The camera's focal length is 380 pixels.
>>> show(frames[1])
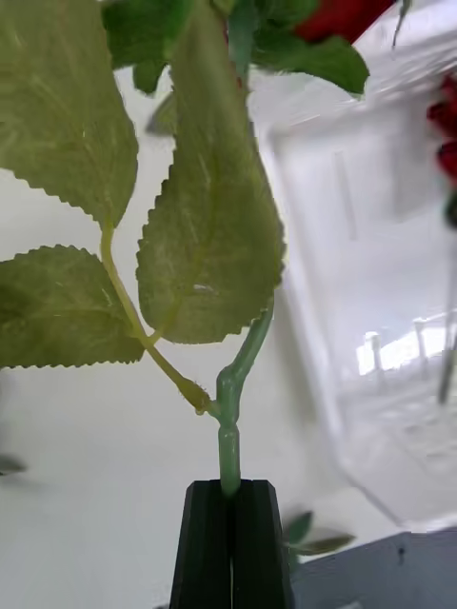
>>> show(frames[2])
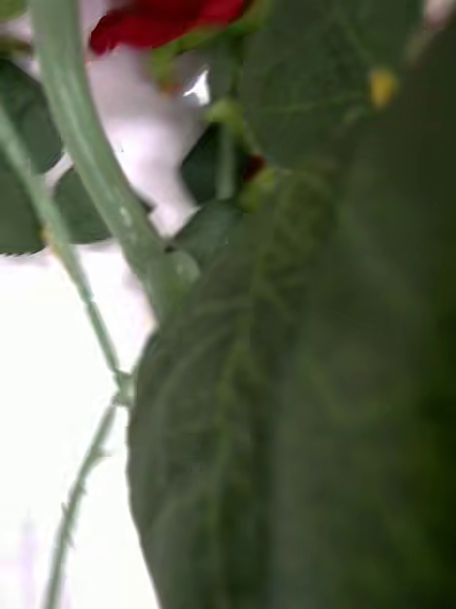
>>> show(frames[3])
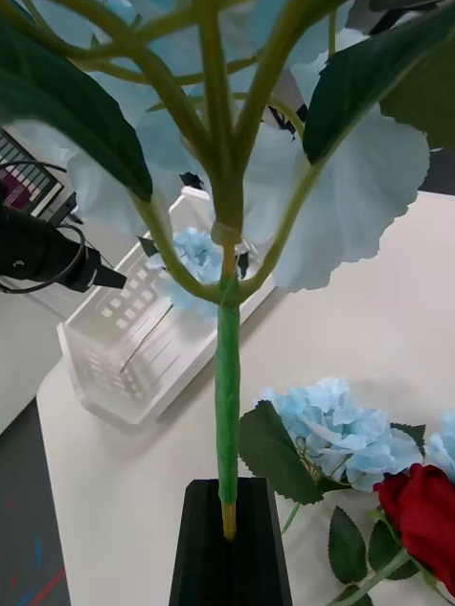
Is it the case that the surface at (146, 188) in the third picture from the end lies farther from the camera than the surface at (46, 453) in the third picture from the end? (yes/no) No
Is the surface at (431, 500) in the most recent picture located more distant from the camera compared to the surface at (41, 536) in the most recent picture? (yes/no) No
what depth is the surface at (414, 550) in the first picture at 59.2 inches
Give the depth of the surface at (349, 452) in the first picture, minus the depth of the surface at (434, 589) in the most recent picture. 3.4 inches
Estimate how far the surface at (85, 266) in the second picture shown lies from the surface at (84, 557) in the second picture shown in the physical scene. 5.7 inches
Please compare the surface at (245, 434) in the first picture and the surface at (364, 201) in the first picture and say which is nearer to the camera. The surface at (364, 201) in the first picture
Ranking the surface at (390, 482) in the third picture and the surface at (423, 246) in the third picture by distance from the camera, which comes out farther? The surface at (423, 246) in the third picture
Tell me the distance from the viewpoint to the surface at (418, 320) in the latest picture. 16.7 inches
